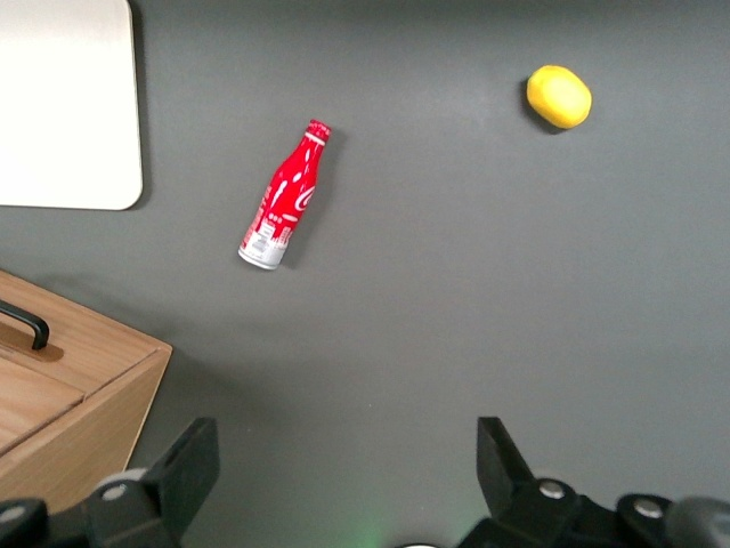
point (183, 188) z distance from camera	57.1cm
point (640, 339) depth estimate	58.6cm
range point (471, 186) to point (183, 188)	37.2cm
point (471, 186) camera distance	55.0cm
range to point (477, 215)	55.6cm
